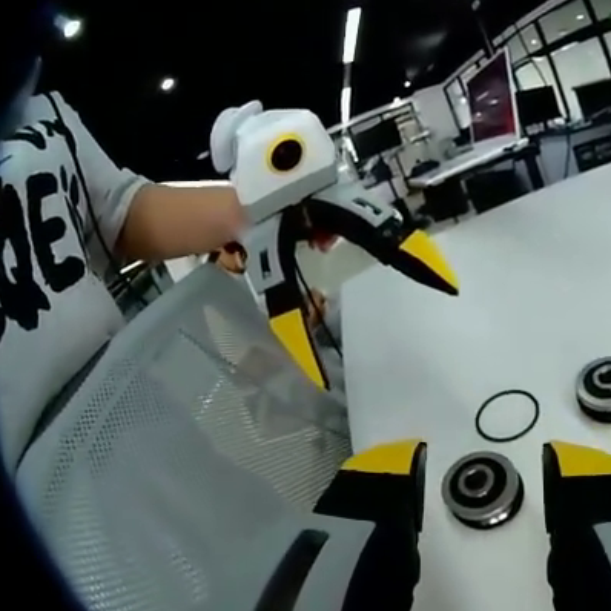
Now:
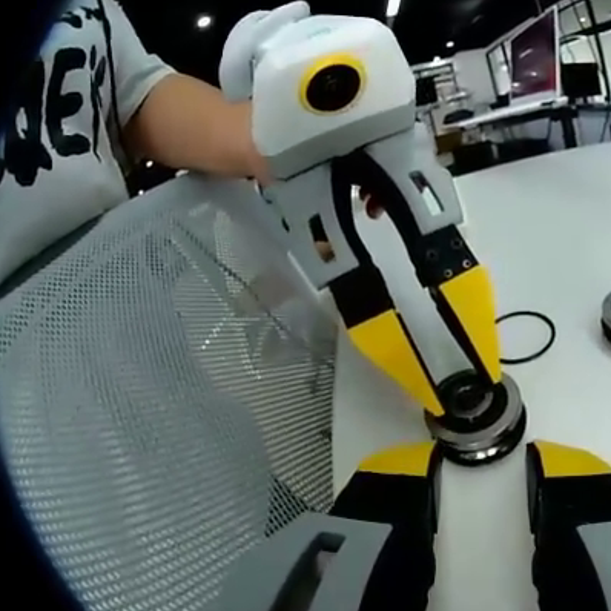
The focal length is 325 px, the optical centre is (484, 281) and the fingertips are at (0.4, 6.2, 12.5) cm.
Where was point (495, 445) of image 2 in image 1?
[503, 511]
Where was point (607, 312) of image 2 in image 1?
[580, 390]
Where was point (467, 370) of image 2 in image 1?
[470, 455]
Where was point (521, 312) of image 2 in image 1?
[505, 391]
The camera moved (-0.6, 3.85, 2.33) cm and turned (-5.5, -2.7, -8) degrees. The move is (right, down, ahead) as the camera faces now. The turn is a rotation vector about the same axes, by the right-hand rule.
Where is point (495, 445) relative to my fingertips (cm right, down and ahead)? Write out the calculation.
Same point in image 1: (503, 511)
Lens distortion: too large to triangulate
Depth by eye ~ 11.5 cm
Right of the camera ~ 0.4 cm
Down from the camera ~ 6.3 cm
From the fingertips = (right, down, depth) - fingertips = (0.4, 6.3, 11.5) - (0.4, 6.2, 12.5) = (0.0, 0.1, -1.0) cm
Between the fingers? yes
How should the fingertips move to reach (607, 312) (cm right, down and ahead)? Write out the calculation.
Same point in image 1: (580, 390)
Lens distortion: too large to triangulate
Depth by eye ~ 15.7 cm
Right of the camera ~ 6.2 cm
Down from the camera ~ 1.6 cm
From the fingertips = (right, down, depth) - fingertips = (6.2, 1.6, 15.7) - (0.4, 6.2, 12.5) = (5.8, -4.6, 3.2) cm
Between the fingers? no
